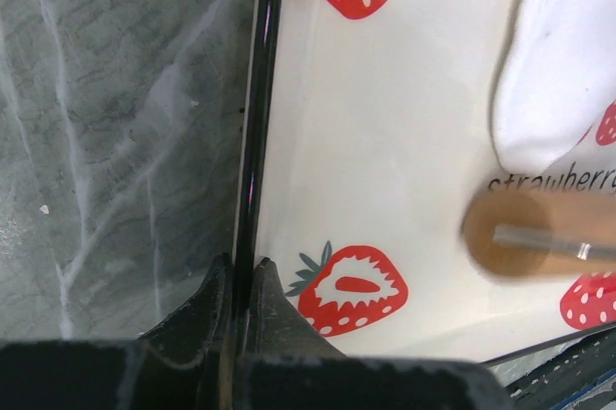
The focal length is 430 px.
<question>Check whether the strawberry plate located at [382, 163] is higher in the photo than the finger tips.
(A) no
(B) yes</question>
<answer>B</answer>
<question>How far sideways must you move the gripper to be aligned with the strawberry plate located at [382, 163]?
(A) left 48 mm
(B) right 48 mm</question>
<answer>B</answer>
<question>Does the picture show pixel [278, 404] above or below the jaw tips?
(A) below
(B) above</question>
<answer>A</answer>
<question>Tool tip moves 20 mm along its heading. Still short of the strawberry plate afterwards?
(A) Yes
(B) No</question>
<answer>A</answer>
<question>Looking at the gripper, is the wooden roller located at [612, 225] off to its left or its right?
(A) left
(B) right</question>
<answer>B</answer>
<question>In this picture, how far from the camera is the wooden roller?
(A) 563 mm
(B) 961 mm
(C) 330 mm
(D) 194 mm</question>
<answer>D</answer>
